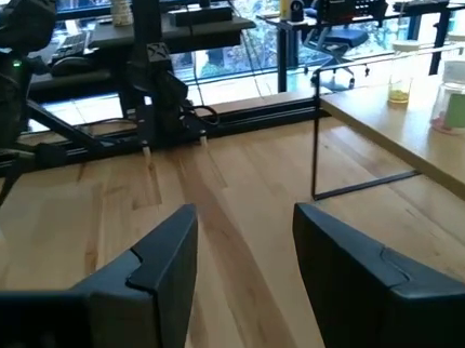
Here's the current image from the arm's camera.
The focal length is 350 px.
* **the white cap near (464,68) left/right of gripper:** Right.
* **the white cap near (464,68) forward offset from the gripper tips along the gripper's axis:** 195 millimetres.
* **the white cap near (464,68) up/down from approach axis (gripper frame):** 23 millimetres up.
